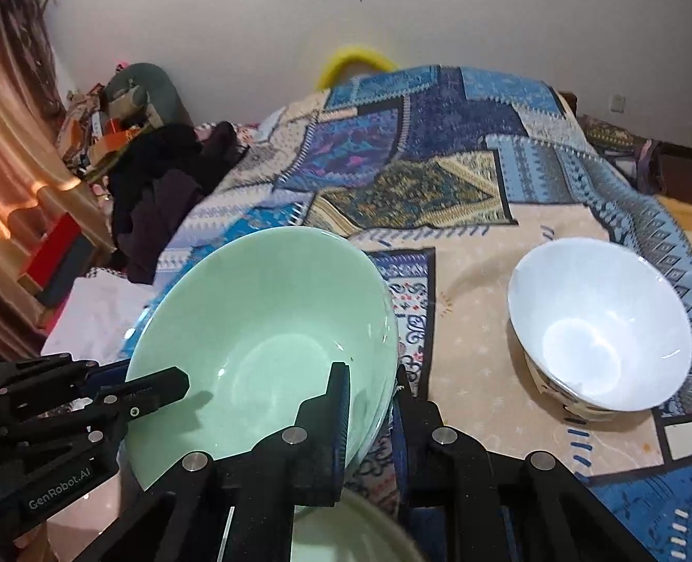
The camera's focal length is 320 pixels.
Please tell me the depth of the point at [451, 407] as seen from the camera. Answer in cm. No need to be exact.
About 18 centimeters from the camera.
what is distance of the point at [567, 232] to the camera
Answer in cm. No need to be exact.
Close to 22 centimeters.
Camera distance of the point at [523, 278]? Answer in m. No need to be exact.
Maybe 0.19 meters.
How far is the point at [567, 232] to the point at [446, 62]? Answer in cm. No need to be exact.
121 centimeters or so.
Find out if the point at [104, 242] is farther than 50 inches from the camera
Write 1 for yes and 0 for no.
0
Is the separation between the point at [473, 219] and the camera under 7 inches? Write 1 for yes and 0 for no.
0
